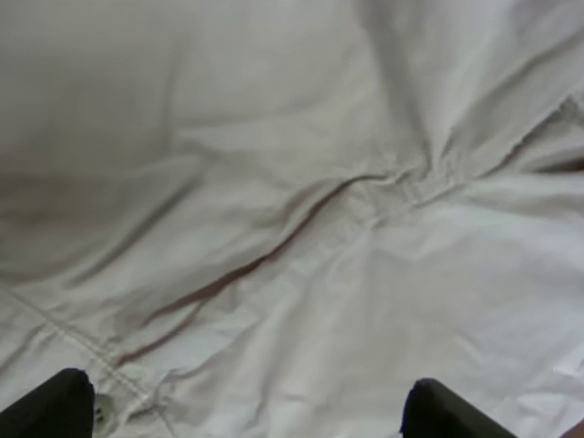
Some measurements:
For the TCP to aim directly at the cloth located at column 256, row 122, the required in-plane correction is 0.1 inches right and 0.5 inches up.
Measured along the approach axis, the fingertips are short of the cloth by 5.4 inches.
